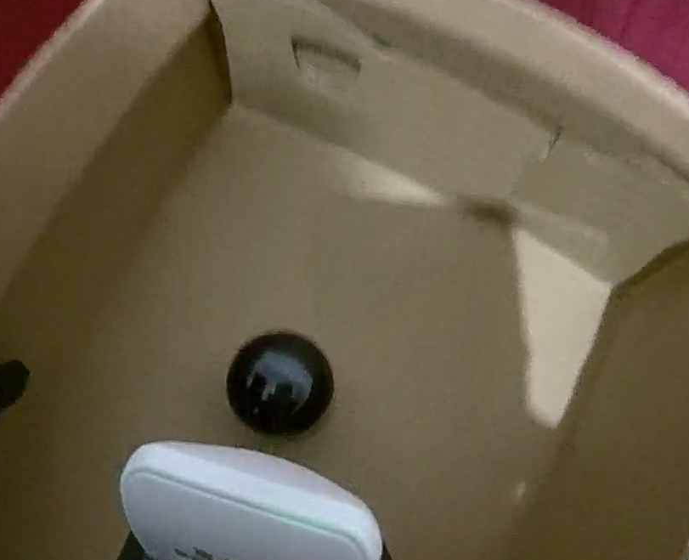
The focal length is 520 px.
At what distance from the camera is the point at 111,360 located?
205 mm

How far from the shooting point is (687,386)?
13.1 cm

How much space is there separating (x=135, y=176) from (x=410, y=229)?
11.6 cm

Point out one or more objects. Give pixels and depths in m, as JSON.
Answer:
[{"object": "white remote control", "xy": [255, 541], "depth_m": 0.079}]

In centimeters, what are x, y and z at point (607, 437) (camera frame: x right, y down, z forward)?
(9.7, 5.0, 16.5)

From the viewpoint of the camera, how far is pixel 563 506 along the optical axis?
0.167 m

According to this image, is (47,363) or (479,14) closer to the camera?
(479,14)

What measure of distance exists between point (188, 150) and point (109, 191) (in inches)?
2.24

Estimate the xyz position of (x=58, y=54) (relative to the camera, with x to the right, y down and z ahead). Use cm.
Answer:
(-7.9, -7.2, 12.9)

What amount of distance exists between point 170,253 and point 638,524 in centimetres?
20.6

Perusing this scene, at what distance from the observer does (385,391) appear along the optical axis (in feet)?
0.667

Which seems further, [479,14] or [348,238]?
[348,238]

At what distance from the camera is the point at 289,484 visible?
0.250ft

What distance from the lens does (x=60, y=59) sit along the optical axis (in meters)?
0.131

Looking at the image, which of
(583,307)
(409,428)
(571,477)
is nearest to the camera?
(571,477)

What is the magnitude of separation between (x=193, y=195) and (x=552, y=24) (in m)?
0.169

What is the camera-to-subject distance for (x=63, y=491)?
7.24 inches

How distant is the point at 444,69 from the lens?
17.0 centimetres
